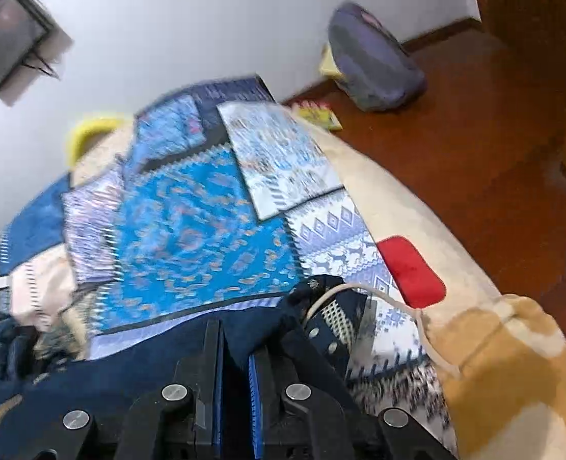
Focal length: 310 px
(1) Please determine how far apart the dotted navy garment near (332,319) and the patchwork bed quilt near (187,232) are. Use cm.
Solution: 24.9 cm
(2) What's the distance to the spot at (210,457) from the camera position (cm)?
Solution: 6.1 cm
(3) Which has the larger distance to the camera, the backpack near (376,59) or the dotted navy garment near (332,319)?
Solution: the backpack
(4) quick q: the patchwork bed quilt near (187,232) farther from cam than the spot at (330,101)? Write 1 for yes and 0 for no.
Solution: 0
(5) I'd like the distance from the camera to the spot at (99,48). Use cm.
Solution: 92.6 cm
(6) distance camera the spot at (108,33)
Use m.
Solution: 0.905 m
